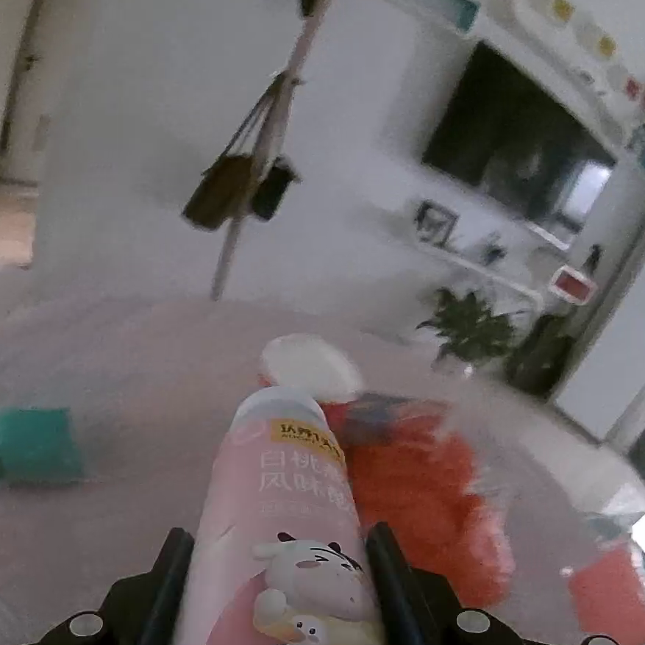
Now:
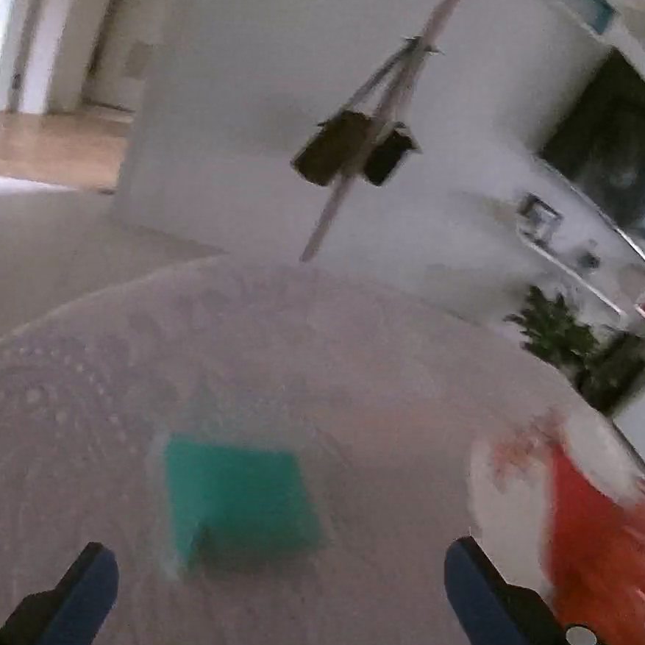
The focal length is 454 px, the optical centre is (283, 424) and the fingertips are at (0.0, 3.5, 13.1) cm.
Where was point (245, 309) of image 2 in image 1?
[70, 328]
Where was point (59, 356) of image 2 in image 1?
out of view
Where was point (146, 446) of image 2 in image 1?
out of view
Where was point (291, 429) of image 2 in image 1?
[88, 404]
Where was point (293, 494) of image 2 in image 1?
[65, 436]
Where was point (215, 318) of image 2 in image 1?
[46, 338]
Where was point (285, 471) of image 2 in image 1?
[63, 423]
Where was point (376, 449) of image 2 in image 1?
[161, 411]
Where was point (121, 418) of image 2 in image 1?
out of view
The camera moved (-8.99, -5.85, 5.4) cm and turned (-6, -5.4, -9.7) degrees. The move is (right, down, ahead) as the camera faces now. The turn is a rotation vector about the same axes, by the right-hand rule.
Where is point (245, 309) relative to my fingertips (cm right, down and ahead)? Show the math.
Same point in image 1: (70, 328)
Lens distortion: too large to triangulate
Depth ~ 24.5 cm
Right of the camera ~ -2.1 cm
Down from the camera ~ -6.4 cm
From the fingertips = (right, down, depth) - fingertips = (-2.1, -6.4, 24.5) - (0.0, 3.5, 13.1) = (-2.1, -9.9, 11.4) cm
Between the fingers? no
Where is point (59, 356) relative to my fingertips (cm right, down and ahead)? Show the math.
Same point in image 1: out of view, so can't triangulate
Depth ~ 18.1 cm
Right of the camera ~ -9.9 cm
Down from the camera ~ -3.0 cm
From the fingertips = (right, down, depth) - fingertips = (-9.9, -3.0, 18.1) - (0.0, 3.5, 13.1) = (-9.9, -6.5, 5.0) cm
Between the fingers? no
